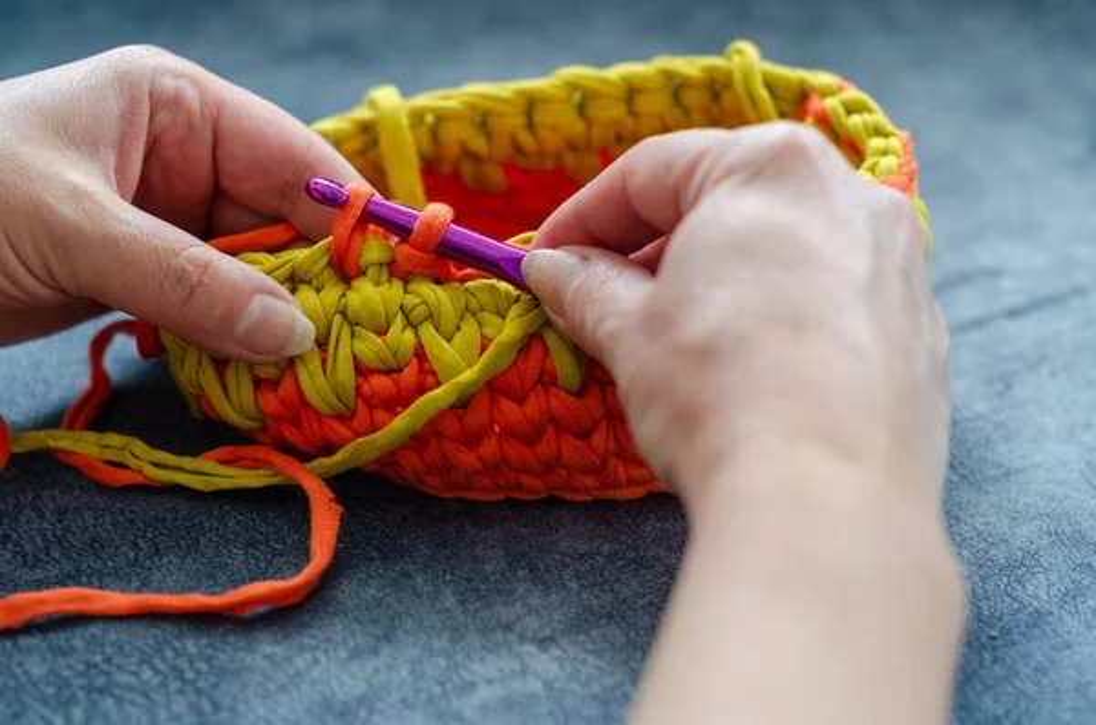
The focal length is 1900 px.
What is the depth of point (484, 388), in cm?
41.4
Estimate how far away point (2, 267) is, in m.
0.429
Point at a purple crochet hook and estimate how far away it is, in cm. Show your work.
Position in the image: (448, 243)
Opposite edges: (307, 185), (526, 285)
Size in pixels = √((526 − 307)² + (285 − 185)²) = 241 px
Real size ≈ 5.3 cm
Depth = focal length × real size / size in pixels = 1900 × 5.3 / 241 = 41.8 cm
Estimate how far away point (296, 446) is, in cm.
43.1
